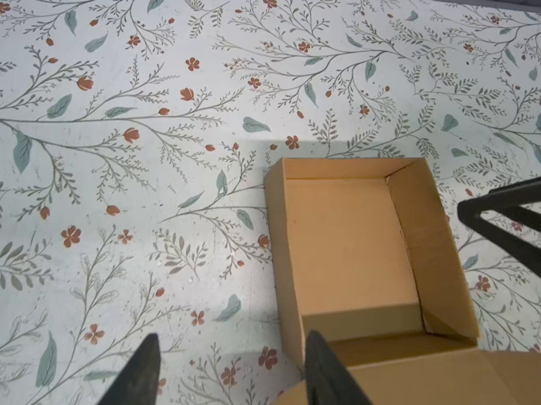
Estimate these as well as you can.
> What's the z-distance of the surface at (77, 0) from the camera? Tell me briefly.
The z-distance from the camera to the surface at (77, 0) is 0.299 meters.
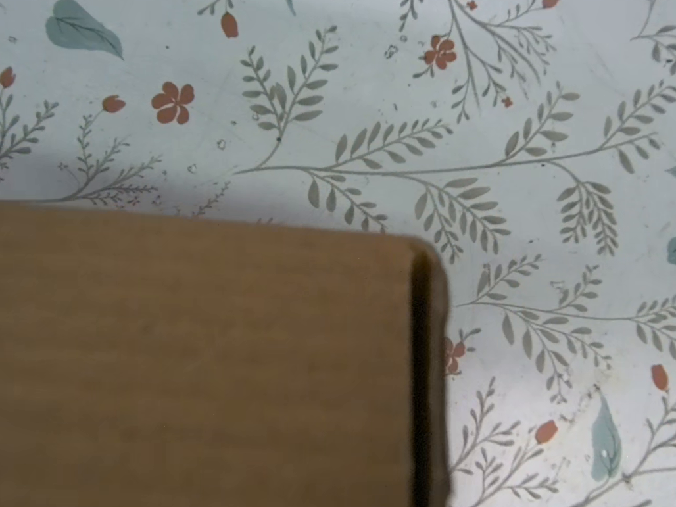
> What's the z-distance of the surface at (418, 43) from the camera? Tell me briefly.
The z-distance from the camera to the surface at (418, 43) is 0.182 meters.
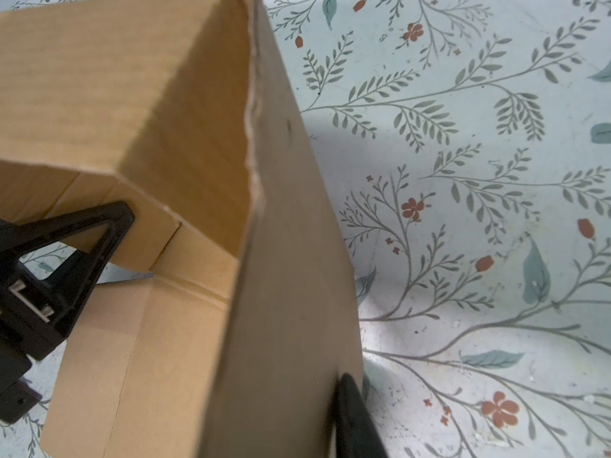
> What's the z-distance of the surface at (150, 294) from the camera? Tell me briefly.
The z-distance from the camera to the surface at (150, 294) is 0.243 meters.
